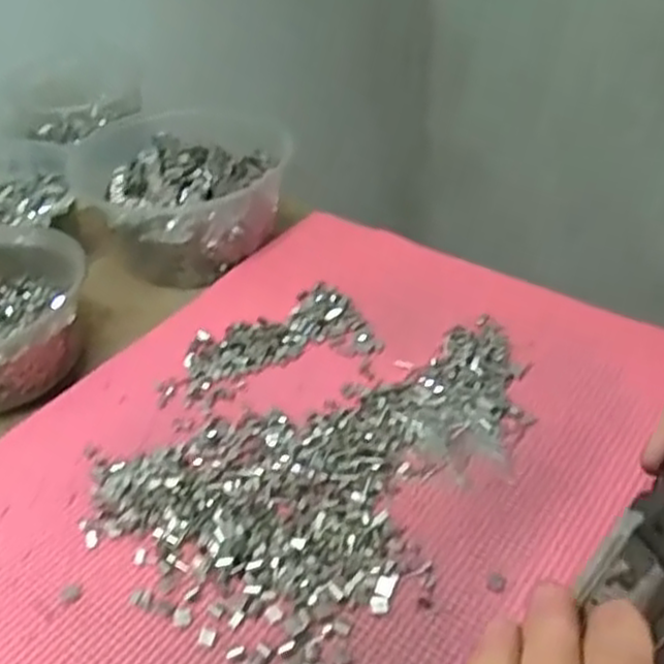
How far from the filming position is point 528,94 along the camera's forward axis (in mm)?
1130

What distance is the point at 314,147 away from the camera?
4.861 ft

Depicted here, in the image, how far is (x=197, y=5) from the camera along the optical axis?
4.093ft

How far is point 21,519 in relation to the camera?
35.2 centimetres

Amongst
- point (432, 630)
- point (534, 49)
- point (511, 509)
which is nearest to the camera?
point (432, 630)

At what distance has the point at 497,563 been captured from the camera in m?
0.32

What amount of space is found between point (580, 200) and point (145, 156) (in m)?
0.93

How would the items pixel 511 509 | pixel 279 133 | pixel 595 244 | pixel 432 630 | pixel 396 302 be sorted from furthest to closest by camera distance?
pixel 279 133 → pixel 595 244 → pixel 396 302 → pixel 511 509 → pixel 432 630

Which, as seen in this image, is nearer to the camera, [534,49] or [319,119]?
[534,49]

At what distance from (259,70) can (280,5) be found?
0.16m

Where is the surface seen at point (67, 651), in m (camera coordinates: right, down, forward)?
(-0.102, 0.123, 0.303)

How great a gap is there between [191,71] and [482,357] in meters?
1.12

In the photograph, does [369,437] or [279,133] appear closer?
[369,437]

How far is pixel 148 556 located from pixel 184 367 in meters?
0.12

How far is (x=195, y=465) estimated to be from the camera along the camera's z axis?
36.7 centimetres

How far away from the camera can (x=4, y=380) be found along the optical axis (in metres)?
0.40

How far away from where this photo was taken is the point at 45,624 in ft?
1.02

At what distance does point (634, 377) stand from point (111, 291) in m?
0.32

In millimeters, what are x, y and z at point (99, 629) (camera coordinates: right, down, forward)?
(-92, 117, 310)

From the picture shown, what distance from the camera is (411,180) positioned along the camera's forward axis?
1.43 metres

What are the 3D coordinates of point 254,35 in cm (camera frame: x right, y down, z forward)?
(-12.7, -48.5, 128.0)

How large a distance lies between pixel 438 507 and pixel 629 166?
3.185 ft

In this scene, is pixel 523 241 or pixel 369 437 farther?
pixel 523 241
